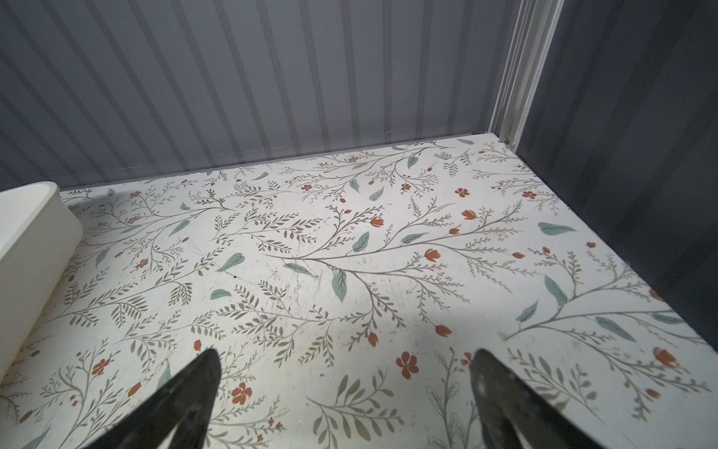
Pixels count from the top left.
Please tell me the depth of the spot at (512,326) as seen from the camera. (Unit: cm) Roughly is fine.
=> Roughly 20 cm from the viewpoint.
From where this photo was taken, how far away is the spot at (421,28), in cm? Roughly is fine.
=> Approximately 36 cm.
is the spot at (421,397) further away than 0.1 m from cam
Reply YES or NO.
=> YES
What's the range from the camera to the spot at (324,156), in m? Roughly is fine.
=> Approximately 0.43 m.
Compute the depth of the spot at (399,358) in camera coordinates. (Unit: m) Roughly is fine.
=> Estimated at 0.19 m.
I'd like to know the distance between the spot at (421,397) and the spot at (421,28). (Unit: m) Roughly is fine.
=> Somewhere around 0.42 m.
